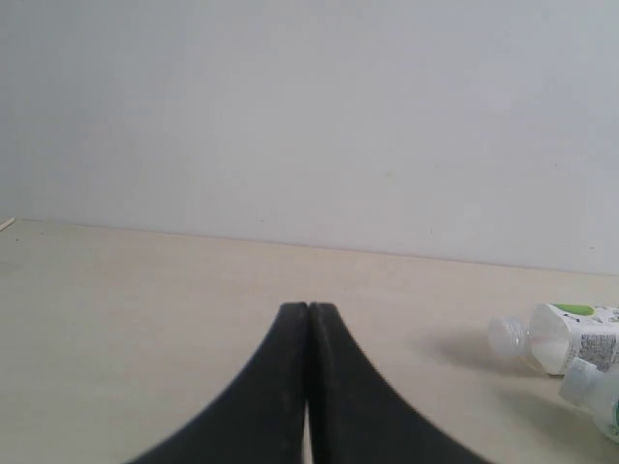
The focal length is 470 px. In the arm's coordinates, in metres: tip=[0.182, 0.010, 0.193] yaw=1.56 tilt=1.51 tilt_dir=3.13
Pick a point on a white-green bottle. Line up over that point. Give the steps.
White-green bottle: at (564, 333)
Where the gripper would land: below the image
Error right in the image ≈ 0.273 m
Error up in the image ≈ 0.287 m
Image right, in the arm's axes = (cos(yaw), sin(yaw)) = (cos(1.56), sin(1.56)) = (0.011, 1.000)
Image up, in the arm's axes = (-sin(yaw), cos(yaw)) = (-1.000, 0.011)
Move = error right · image right + error up · image up = 0.273 · (0.011, 1.000) + 0.287 · (-1.000, 0.011) = (-0.284, 0.276) m
New position = tip + move = (0.182, 0.010) + (-0.284, 0.276) = (-0.102, 0.286) m
Distance to move = √((-0.284)² + 0.276²) = 0.396 m
Lined up before the move (within 0.02 m)? 0.396 ≥ 0.02, so no
